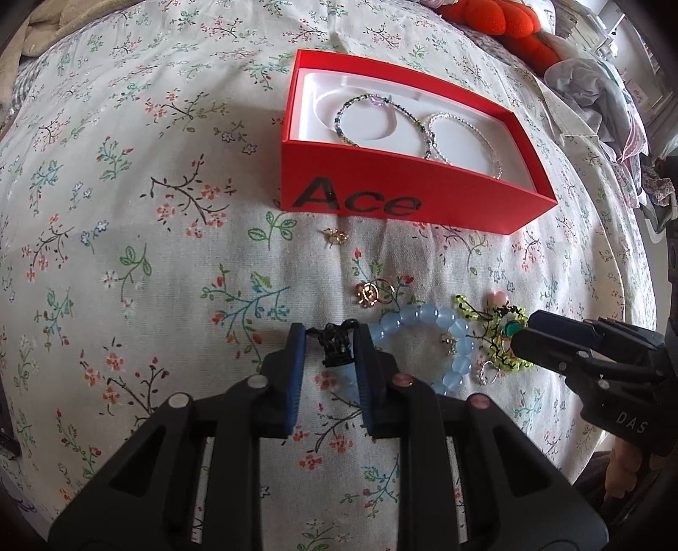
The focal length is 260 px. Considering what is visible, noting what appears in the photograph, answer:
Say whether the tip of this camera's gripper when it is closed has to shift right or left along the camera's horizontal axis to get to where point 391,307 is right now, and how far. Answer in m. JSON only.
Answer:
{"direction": "right", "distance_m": 0.037}

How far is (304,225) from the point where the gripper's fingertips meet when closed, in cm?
6.3

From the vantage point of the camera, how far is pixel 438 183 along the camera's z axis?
118 millimetres

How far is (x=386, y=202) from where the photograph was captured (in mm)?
139

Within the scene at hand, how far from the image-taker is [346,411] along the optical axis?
12.0cm

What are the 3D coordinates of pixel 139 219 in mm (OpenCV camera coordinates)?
(-108, -27, 119)

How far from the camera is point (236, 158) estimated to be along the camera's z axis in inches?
5.88

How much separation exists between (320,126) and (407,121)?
0.060 m

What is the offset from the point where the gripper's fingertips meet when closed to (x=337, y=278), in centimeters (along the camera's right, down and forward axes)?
(0.6, -2.8, 1.2)

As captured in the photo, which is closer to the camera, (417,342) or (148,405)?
(148,405)

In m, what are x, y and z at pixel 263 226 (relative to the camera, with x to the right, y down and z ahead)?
(-0.035, -0.022, 0.140)

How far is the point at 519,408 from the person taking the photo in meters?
0.127

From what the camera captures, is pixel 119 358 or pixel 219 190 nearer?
pixel 119 358

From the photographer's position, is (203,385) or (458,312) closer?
(203,385)

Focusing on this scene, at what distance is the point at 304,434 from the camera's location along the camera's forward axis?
0.110 metres

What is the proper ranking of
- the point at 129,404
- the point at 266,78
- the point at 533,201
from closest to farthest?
the point at 129,404 → the point at 533,201 → the point at 266,78

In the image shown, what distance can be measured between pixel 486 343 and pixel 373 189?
0.121 metres

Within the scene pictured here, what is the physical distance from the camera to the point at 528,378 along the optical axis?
0.455 feet

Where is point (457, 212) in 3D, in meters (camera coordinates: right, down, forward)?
(0.081, -0.034, 0.146)

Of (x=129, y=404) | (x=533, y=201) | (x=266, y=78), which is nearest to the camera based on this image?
(x=129, y=404)

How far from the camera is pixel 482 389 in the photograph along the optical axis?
13.1cm

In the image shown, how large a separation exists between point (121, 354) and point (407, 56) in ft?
1.430

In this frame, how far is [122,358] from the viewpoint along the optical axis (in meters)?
0.101

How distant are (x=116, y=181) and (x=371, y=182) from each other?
0.529 ft

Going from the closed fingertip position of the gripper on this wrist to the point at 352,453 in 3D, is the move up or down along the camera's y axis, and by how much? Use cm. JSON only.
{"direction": "down", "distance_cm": 6.2}

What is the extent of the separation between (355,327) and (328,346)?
1.6 centimetres

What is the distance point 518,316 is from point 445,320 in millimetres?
68
